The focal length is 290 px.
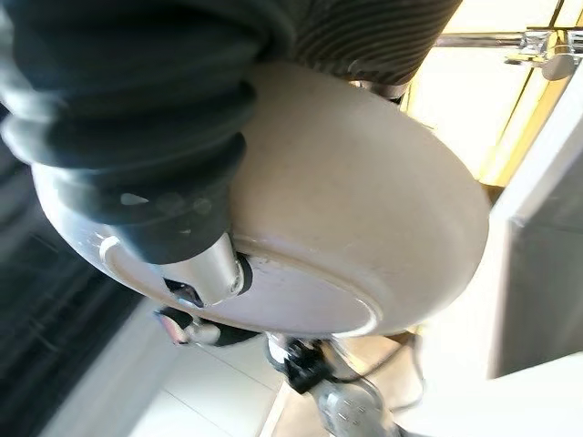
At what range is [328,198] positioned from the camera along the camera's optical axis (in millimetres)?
110

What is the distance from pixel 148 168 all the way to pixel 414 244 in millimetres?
109

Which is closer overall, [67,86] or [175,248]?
[67,86]

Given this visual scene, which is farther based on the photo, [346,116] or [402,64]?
[402,64]

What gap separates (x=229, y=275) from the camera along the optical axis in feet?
0.398

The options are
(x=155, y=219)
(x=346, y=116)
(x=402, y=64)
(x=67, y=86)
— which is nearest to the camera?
(x=67, y=86)

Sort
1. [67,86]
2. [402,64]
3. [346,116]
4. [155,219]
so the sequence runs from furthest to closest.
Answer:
[402,64] > [346,116] > [155,219] > [67,86]

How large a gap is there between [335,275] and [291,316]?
0.369ft

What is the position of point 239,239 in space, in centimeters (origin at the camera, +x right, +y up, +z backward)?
(-1.4, -0.3, -10.2)

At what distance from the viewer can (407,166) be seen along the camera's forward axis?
0.368 feet

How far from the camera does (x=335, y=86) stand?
0.087m

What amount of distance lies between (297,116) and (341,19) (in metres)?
0.043

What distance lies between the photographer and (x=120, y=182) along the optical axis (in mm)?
69

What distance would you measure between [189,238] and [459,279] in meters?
0.135

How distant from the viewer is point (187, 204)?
0.075 meters

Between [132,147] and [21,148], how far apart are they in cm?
2.6

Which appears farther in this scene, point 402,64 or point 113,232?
point 402,64

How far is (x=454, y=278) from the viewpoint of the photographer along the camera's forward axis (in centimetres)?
14.5

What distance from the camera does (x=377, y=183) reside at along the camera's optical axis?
0.112 m

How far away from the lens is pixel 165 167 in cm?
6.8

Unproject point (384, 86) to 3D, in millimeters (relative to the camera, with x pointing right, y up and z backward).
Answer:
(52, 71, -142)

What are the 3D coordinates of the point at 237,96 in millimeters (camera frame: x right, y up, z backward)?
(-9, 31, -65)

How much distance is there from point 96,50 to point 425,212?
4.70 inches
